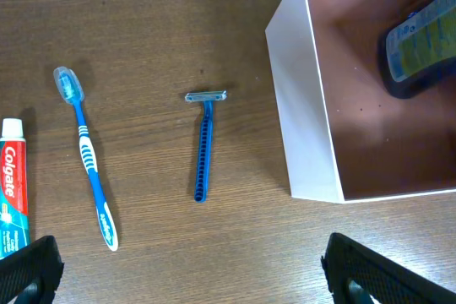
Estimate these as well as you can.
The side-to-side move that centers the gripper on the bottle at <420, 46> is 21 cm right.
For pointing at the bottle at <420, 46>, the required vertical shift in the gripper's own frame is up.
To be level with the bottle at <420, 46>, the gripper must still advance 21 cm.
